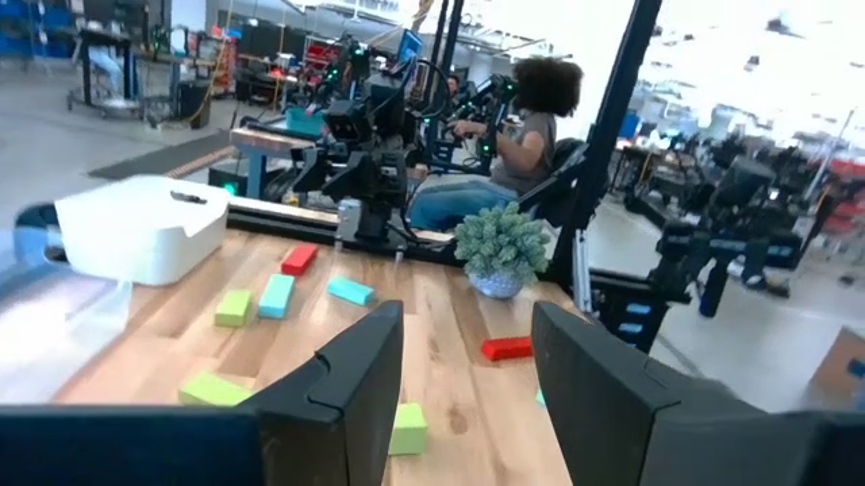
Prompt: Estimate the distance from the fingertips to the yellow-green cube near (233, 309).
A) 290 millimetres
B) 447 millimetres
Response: B)

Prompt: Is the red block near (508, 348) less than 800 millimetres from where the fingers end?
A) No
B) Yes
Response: B)

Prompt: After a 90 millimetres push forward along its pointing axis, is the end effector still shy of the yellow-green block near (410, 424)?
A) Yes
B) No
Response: A)

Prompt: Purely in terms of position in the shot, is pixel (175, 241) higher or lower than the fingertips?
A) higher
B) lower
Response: A)

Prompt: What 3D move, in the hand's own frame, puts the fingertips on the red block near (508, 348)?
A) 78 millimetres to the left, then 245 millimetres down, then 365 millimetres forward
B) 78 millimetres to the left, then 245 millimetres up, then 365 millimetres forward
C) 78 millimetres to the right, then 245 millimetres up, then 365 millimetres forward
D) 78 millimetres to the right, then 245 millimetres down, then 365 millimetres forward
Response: D)

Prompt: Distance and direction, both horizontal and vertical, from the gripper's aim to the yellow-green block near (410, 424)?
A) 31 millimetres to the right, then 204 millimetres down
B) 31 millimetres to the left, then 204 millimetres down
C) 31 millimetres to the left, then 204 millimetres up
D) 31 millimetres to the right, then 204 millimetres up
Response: B)

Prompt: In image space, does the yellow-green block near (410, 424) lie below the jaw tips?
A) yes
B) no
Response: A)

